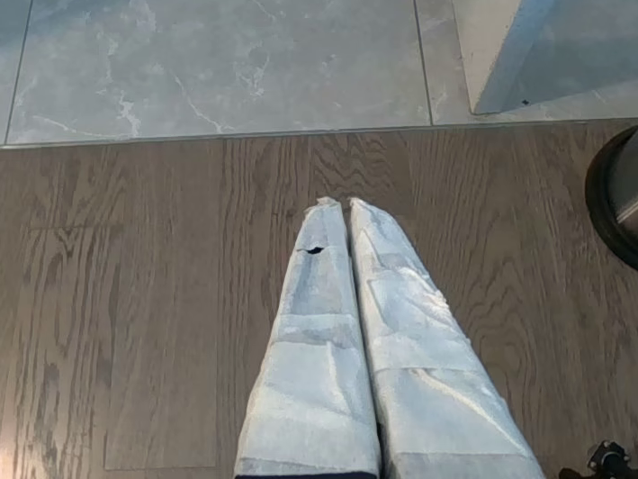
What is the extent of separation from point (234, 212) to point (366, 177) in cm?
18.9

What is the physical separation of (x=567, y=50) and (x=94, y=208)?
0.736 metres

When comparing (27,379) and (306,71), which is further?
(306,71)

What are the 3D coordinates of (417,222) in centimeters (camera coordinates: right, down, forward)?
(13.2, -2.2, 79.3)

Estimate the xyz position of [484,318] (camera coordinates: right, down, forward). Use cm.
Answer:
(20.8, 9.9, 74.5)

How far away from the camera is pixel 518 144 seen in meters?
0.844

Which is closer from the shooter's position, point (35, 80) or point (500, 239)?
point (500, 239)

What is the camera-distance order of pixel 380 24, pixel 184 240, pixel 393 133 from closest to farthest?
pixel 184 240 → pixel 393 133 → pixel 380 24

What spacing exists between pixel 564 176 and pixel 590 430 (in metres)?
0.339

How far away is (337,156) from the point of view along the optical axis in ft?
2.736

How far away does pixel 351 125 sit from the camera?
855 millimetres

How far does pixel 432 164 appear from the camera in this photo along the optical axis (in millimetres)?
830

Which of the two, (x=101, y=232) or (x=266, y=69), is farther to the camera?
(x=266, y=69)

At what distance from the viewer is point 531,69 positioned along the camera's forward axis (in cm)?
89.2

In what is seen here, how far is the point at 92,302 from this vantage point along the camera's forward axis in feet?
2.444

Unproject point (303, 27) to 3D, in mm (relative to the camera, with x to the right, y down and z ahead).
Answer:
(-25, -332, 926)

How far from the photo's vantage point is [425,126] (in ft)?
2.801

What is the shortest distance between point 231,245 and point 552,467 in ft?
1.546

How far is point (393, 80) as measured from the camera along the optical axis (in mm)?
885

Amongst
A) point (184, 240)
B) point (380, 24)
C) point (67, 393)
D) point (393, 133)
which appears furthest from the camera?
point (380, 24)

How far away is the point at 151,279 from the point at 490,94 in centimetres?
51.9

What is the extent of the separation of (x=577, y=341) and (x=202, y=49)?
67.8 cm

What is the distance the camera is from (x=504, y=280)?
2.508ft
